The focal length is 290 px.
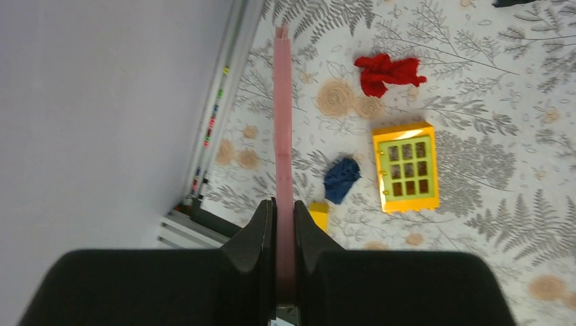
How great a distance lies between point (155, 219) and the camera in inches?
17.31

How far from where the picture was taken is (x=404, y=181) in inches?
13.11

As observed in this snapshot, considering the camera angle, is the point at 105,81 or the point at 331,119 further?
the point at 331,119

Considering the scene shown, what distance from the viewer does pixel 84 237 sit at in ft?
0.97

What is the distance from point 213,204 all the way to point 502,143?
1.254ft

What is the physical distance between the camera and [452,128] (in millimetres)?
336

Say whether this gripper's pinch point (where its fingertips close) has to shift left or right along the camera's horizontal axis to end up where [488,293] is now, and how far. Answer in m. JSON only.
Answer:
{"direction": "right", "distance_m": 0.024}

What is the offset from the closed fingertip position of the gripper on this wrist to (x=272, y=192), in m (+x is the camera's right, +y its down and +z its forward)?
(-0.022, 0.018, 0.263)

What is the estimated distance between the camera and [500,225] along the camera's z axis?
0.36m

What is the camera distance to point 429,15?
306 millimetres

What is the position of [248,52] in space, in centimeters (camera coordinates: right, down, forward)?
(-5.0, -13.9, 35.7)

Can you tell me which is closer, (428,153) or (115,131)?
(115,131)

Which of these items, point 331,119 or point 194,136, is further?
point 194,136

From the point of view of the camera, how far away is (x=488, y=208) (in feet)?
1.17

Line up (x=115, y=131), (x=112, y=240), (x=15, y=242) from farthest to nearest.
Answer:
(x=112, y=240) → (x=115, y=131) → (x=15, y=242)

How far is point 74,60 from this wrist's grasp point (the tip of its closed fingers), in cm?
18.3

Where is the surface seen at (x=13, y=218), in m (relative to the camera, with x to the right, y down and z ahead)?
(-0.201, 0.038, 0.211)

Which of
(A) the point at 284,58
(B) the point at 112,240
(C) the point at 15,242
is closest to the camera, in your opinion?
(A) the point at 284,58

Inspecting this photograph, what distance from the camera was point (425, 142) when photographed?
31.5 cm

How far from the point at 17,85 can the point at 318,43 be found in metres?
0.27

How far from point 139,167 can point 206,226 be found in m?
0.17

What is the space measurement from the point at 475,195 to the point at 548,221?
88 mm

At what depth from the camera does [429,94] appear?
1.082 ft

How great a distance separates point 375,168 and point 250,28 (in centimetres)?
23.0

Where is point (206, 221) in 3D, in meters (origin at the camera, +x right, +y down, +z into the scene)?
(-0.132, 0.088, 0.467)

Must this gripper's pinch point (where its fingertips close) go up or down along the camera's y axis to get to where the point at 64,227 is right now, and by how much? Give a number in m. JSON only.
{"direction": "down", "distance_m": 0.037}

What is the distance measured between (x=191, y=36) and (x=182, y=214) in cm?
28.7
